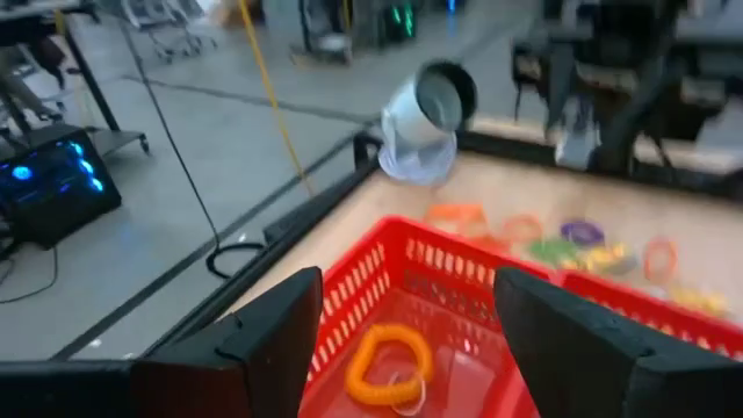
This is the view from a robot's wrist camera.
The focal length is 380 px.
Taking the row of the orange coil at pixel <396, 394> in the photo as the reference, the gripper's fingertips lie above it.
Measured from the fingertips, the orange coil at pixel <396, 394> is 13.2 centimeters away.
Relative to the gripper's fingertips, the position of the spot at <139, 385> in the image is lower.
